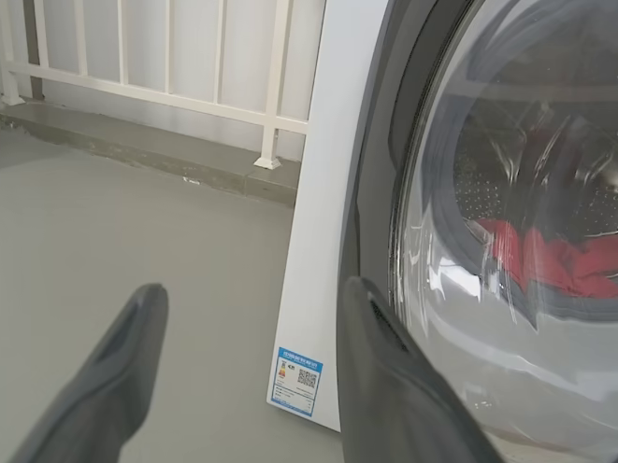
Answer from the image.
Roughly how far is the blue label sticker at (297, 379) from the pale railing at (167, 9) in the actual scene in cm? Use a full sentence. In the real scene, the blue label sticker at (297, 379) and the pale railing at (167, 9) are separated by 96.1 centimetres, point to point.
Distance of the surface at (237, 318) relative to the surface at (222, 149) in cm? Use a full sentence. The estimated distance from the surface at (237, 318) to the surface at (222, 149) is 62.9 centimetres.
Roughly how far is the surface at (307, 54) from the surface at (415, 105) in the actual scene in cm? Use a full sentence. Taking depth into account, the surface at (307, 54) and the surface at (415, 105) are 71.5 centimetres apart.
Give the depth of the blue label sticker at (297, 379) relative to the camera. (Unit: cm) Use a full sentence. As far as I can tell, the blue label sticker at (297, 379) is 61.6 centimetres from the camera.
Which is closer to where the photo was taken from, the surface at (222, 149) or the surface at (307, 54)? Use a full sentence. Depth-wise, of the surface at (222, 149) and the surface at (307, 54), the nearer is the surface at (307, 54).
